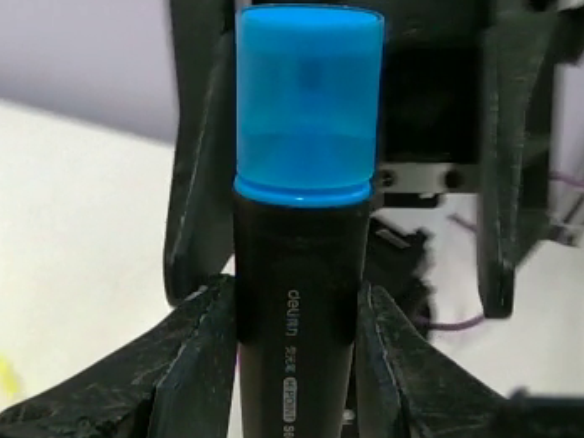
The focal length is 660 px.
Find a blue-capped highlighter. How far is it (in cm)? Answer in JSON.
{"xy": [309, 59], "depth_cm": 11.3}
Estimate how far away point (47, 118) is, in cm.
76.6
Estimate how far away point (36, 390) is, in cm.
49.9
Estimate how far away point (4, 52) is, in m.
0.770
